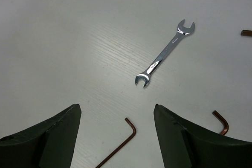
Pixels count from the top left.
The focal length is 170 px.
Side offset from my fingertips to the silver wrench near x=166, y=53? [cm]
Roughly 8.7 cm to the right for the silver wrench near x=166, y=53.
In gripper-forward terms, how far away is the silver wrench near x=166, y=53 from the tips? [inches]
About 6.0 in, forward only.
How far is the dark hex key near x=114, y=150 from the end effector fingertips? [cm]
Distance is 15.4 cm.
